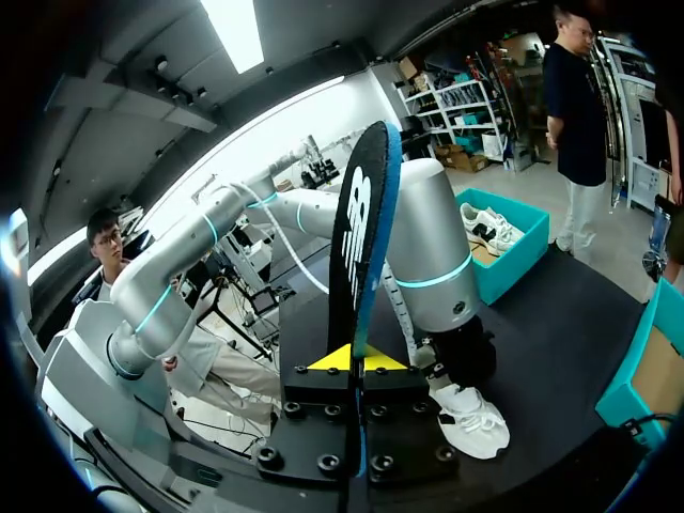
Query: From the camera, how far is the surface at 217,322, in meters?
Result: It's 3.027 meters away.
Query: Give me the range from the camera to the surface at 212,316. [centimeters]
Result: Depth: 327.3 centimeters.
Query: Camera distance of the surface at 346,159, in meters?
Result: Approximately 4.014 meters.
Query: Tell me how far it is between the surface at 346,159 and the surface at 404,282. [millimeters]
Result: Approximately 4290 millimeters.
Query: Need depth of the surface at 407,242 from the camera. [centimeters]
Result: 20.8 centimeters or so.
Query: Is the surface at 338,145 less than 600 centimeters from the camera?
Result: Yes.
